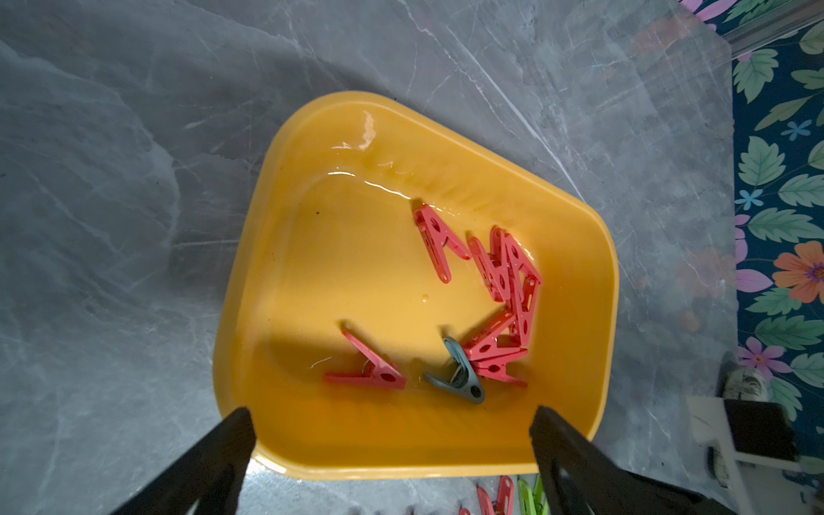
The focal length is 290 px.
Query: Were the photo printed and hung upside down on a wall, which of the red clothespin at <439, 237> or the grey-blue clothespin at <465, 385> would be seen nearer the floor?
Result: The red clothespin.
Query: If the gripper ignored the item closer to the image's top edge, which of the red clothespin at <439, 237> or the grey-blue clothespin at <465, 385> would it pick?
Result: The grey-blue clothespin.
